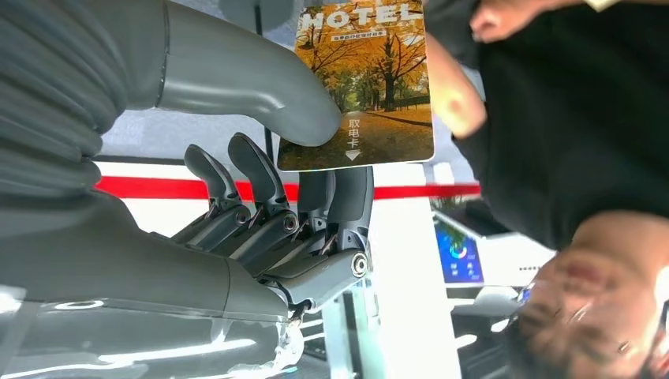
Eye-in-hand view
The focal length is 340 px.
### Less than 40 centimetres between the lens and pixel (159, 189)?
no

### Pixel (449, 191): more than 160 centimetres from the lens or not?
no

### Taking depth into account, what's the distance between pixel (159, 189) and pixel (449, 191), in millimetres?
867 millimetres

